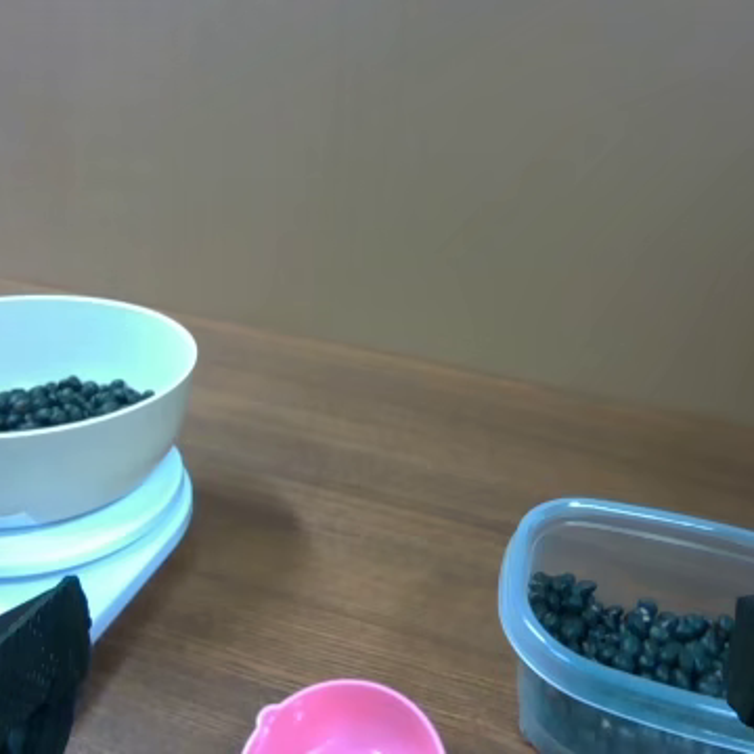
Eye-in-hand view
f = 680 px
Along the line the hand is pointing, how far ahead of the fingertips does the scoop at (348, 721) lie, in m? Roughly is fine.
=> 0.10 metres
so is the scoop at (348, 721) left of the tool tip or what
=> Yes
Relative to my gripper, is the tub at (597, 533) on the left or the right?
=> Right
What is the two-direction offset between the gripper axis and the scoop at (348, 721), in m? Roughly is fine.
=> 0.03 metres to the left and 0.15 metres down
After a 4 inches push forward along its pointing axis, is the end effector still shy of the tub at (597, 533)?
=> Yes
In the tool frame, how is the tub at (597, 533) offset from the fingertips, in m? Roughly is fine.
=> 0.09 metres to the right, 0.14 metres down and 0.20 metres forward
